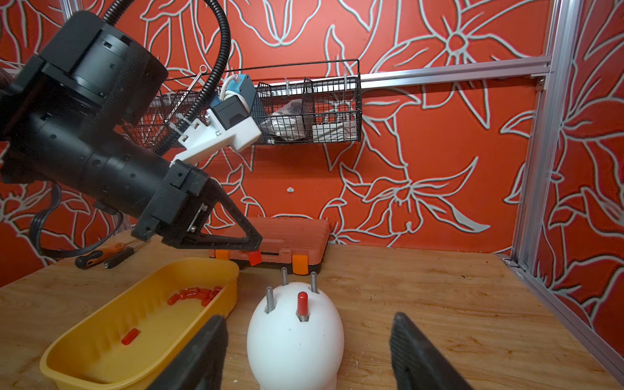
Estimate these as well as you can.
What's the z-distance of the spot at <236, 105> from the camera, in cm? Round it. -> 27 cm
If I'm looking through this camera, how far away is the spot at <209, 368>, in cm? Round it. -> 8 cm
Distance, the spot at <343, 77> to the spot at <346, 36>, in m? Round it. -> 0.09 m
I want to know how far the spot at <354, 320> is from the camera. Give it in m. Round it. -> 0.41 m
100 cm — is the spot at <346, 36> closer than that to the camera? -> yes
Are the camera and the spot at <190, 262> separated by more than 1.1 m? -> no
